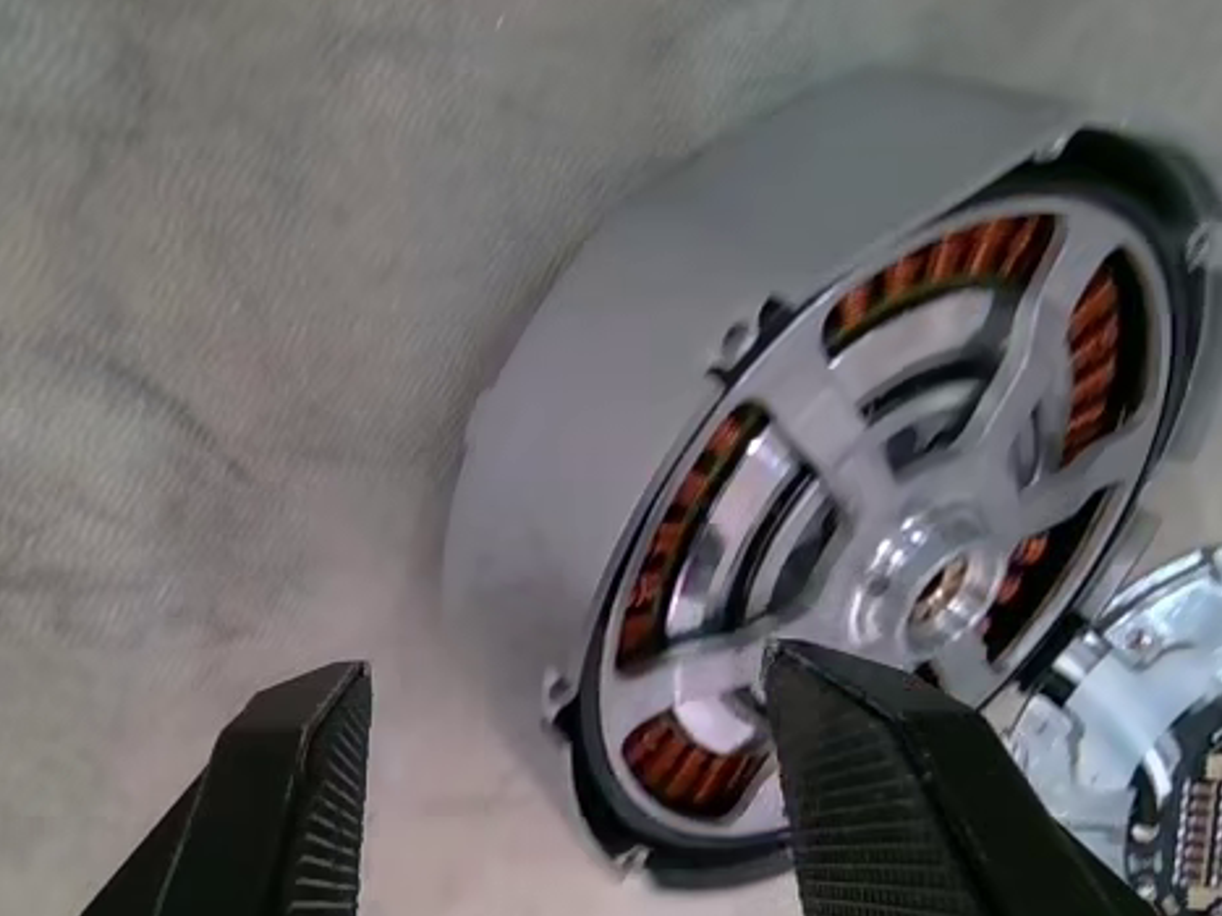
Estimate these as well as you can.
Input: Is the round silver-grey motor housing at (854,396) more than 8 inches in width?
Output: Nope.
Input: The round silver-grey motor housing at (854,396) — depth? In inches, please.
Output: 4.0 inches.
